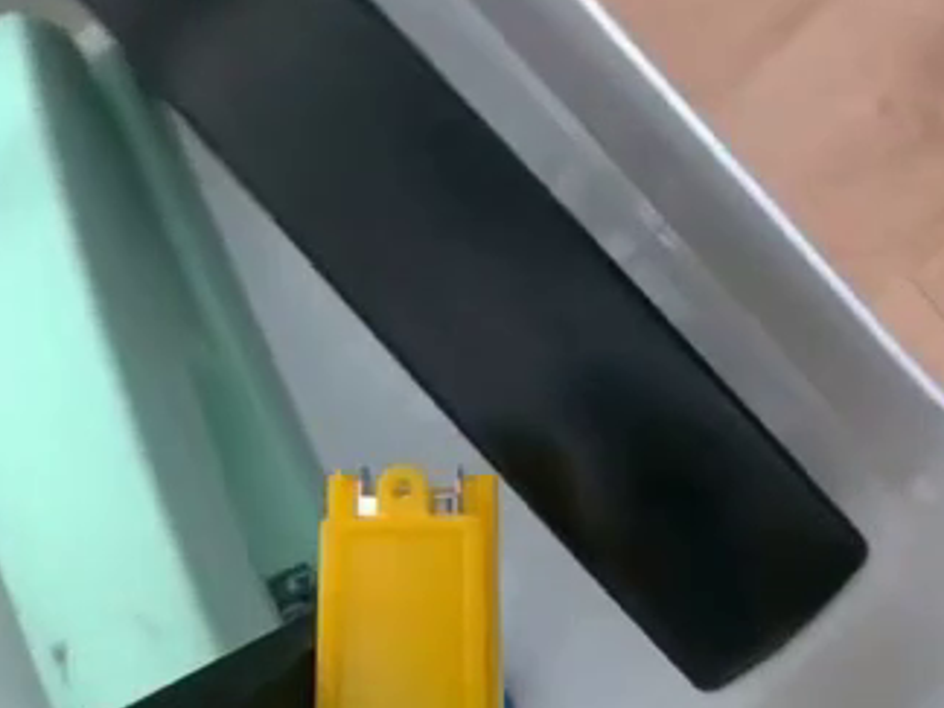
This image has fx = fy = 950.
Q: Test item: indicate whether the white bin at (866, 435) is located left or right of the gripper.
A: right
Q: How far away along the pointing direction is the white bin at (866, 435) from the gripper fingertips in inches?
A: 2.9
